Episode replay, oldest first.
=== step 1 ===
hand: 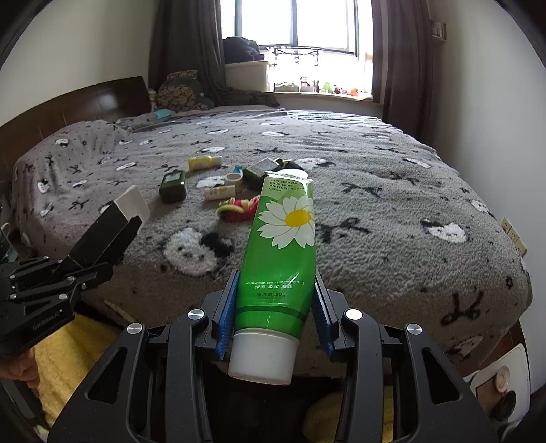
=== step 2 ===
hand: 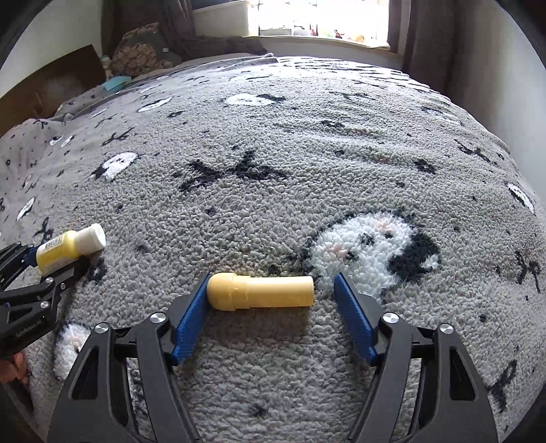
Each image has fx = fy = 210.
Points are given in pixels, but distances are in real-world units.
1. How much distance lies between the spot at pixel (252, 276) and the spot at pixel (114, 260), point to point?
4.3 inches
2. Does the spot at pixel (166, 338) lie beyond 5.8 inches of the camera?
No
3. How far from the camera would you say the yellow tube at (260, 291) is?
3.8 inches
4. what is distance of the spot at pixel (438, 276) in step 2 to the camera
4.1 inches
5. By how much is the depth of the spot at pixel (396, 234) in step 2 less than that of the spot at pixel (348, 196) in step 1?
8.2 inches
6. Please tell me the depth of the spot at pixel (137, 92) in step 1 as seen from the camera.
49.8 inches
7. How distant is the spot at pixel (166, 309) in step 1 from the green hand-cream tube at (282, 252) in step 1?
8.2 inches
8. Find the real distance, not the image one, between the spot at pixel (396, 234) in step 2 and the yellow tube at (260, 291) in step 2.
3.9 inches
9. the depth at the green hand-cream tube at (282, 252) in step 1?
4.6 inches
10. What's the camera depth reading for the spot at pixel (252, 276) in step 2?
4.6 inches
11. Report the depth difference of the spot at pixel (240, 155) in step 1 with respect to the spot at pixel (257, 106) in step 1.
-39.1 inches
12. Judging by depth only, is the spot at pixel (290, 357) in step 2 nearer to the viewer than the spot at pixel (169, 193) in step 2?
Yes
